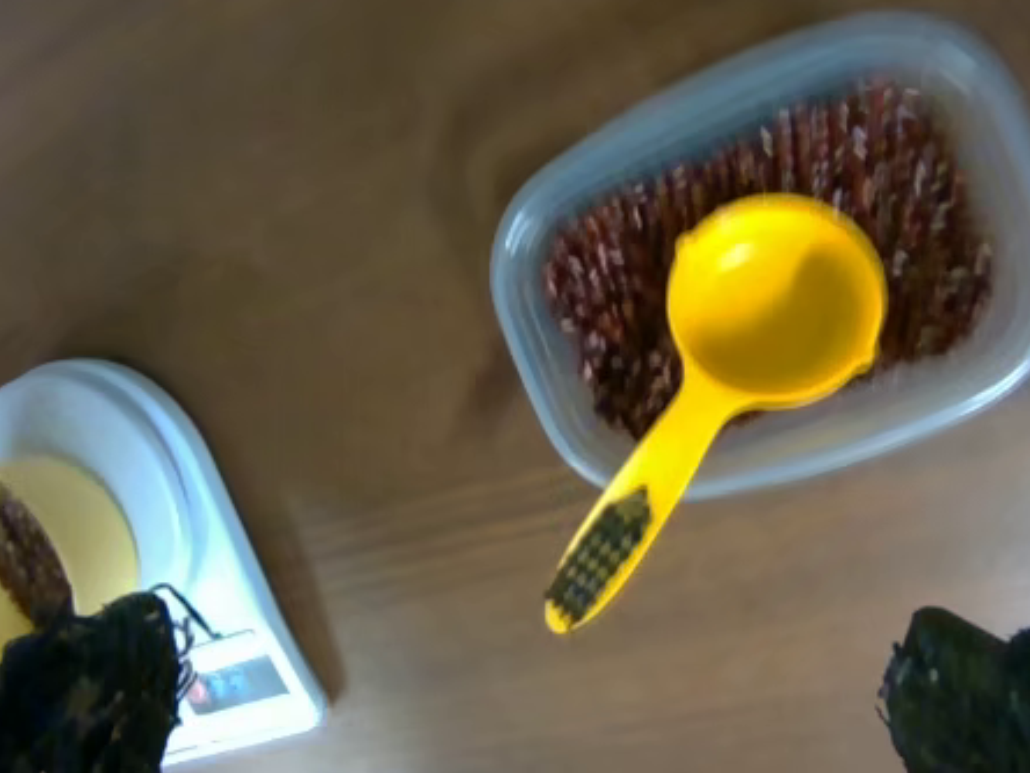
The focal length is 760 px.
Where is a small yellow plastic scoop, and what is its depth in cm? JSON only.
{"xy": [778, 272], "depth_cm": 24.3}
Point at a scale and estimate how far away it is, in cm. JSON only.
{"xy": [82, 412], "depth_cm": 35.8}
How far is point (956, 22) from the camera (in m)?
0.26
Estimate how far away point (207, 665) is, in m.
0.38
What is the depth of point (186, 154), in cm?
36.3
